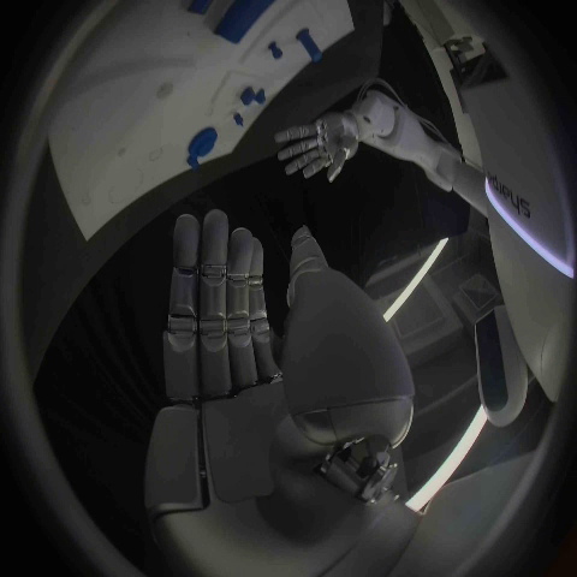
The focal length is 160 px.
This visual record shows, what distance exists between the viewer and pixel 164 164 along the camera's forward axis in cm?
22.8

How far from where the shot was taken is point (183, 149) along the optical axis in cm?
23.9

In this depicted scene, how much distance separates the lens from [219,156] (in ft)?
1.253

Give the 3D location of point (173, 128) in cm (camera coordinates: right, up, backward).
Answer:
(-17.4, 20.0, -16.9)

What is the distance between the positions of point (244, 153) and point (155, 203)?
1.044ft

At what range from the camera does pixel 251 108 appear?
0.272m

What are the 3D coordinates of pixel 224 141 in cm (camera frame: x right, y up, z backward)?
(-15.3, 29.7, -32.8)

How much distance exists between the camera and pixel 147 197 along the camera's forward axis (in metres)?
0.266

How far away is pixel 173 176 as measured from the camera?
0.957ft

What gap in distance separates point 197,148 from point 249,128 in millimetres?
170

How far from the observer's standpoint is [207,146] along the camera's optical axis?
0.862 ft

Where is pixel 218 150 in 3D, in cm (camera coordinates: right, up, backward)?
(-17.7, 29.2, -35.0)

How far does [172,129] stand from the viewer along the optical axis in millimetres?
169

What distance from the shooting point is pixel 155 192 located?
28.3 centimetres
